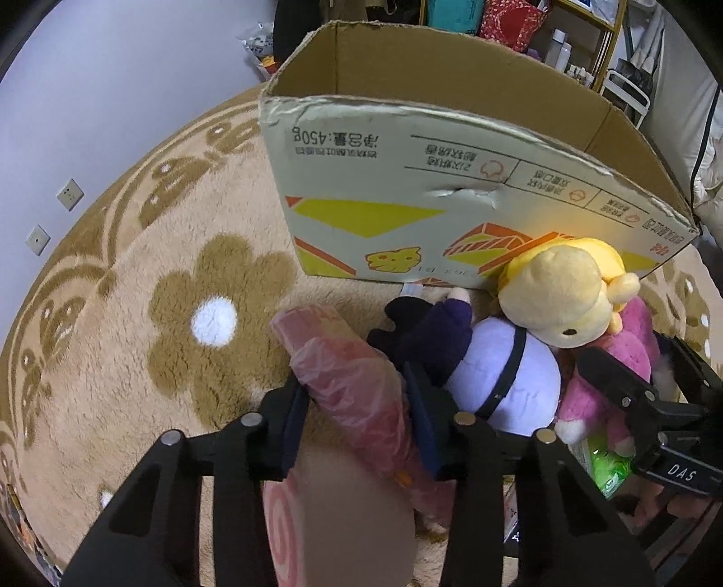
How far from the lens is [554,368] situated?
107 millimetres

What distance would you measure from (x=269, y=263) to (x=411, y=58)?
178 mm

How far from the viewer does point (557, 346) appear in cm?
11.2

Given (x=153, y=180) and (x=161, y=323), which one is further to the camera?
(x=153, y=180)

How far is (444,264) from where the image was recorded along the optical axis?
0.453 feet

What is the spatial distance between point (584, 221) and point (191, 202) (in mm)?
259

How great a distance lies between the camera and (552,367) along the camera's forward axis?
0.106m

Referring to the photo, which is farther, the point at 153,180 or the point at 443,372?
the point at 153,180

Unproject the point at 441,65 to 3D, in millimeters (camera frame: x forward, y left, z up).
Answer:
(143, -60, 166)

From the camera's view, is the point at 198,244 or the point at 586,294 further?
the point at 198,244

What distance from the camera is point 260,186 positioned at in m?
0.199

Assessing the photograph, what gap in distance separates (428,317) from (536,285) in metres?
0.053

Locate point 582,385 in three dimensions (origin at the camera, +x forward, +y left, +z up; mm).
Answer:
(106, -120, -48)

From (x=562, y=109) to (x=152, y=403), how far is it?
1.217 ft

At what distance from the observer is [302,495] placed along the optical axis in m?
0.114

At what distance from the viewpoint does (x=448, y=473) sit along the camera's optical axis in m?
0.063

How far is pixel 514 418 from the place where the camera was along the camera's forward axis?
3.83 inches

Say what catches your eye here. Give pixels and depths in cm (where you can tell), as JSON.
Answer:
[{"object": "yellow plush", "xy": [561, 294], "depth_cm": 8.1}, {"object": "pink fluffy plush", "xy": [633, 343]}, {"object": "open cardboard box", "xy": [407, 181], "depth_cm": 8.7}]
